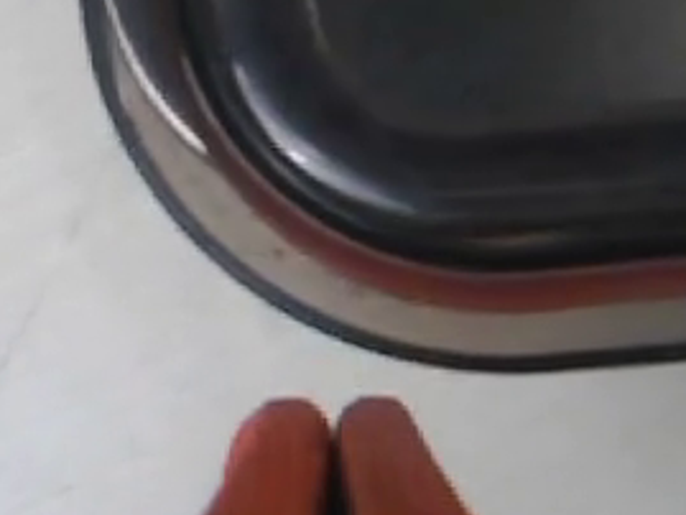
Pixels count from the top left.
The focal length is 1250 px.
Q1. Is point <376, 503> out past 70 mm from the camera?
A1. yes

Q2. Measure point <592, 217> to point <386, 424>, straight line. I need it in mm. Number only.
A2. 88

Q3. Estimate the camera's range to point <360, 151>. I need it in mm. Number only.
A3. 193

Q4. Guess how far point <592, 217> is from the lens. I need it in mm. Number only.
A4. 190

Q5. Give me the range from the camera to point <327, 1>. I need it in mm. Number only.
A5. 194

